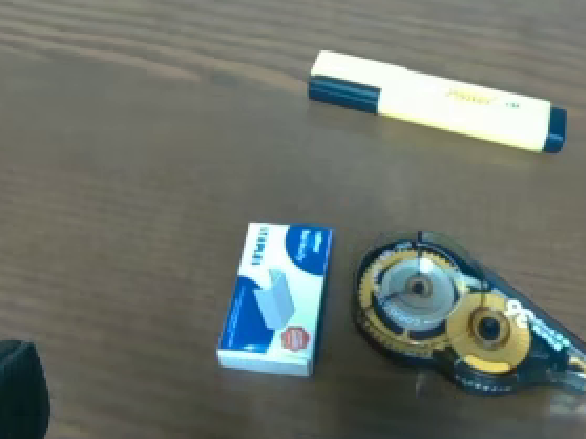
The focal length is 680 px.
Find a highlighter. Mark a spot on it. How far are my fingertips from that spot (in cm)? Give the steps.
Where the fingertips would meet: at (346, 381), depth ≈ 9.5 cm
Highlighter: at (364, 85), depth ≈ 30.8 cm
Forward = object depth - fingertip depth = 30.8 - 9.5 = 21.3 cm
Right of the fingertips ≈ 0.6 cm
Down from the fingertips ≈ -5.9 cm
Total distance = √(forward² + right² + down²) = √(21.3² + 0.6² + (-5.9)²) = 22.1 cm
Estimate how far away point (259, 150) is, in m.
0.295
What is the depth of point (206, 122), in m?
0.304
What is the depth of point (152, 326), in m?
0.237
